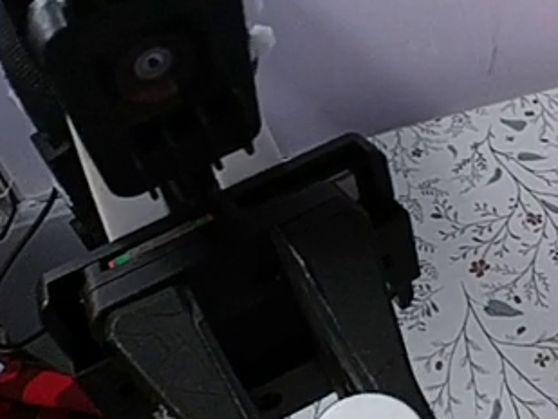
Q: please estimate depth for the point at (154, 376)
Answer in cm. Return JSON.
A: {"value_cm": 12.6}
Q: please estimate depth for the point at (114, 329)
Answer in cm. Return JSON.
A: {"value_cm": 13.3}
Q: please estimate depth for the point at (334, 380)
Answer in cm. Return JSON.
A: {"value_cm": 13.7}
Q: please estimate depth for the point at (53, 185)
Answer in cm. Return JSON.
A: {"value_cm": 80.1}
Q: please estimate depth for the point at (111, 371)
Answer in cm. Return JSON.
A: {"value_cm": 15.3}
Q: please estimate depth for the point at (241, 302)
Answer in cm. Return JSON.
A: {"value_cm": 14.9}
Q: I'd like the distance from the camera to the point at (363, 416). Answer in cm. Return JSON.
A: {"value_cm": 7.9}
